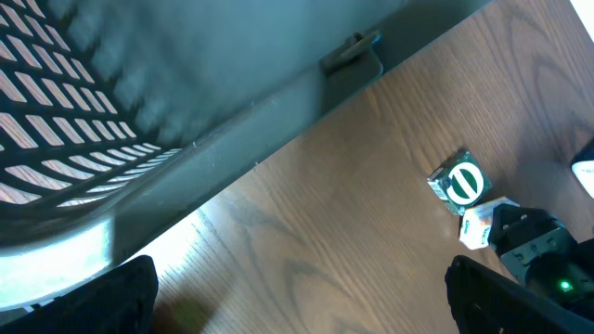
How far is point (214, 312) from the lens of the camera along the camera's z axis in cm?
37.1

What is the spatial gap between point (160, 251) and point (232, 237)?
0.085m

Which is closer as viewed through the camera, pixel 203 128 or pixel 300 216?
pixel 203 128

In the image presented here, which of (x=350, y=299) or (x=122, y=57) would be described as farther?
(x=350, y=299)

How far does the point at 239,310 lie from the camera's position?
0.377 meters

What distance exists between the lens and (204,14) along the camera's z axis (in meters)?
0.348

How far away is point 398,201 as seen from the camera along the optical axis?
0.409 metres

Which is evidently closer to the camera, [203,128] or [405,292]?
[203,128]

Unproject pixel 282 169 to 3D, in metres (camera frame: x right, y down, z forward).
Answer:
(-0.021, 0.002, 0.376)

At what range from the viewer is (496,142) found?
433 millimetres

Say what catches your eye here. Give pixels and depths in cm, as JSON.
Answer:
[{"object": "green box", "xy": [461, 183], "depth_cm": 39.9}]

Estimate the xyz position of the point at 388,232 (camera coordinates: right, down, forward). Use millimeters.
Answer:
(121, 88, 409)

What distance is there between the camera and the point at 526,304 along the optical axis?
0.209ft

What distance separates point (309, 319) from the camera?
0.395 metres

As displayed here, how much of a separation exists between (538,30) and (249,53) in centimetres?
42.3

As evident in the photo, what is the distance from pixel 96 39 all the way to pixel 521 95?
55.9cm

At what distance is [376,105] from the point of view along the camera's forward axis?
394mm

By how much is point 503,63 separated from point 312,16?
11.25 inches
